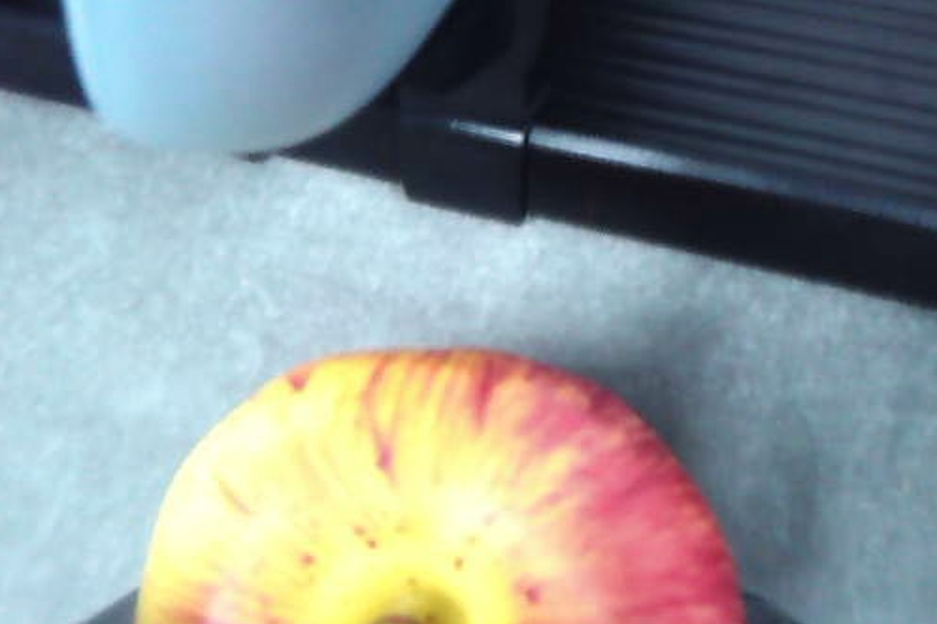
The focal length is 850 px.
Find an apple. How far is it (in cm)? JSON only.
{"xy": [436, 570], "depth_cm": 8.0}
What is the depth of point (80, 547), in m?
0.16
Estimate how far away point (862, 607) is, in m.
0.14
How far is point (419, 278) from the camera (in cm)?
16.3
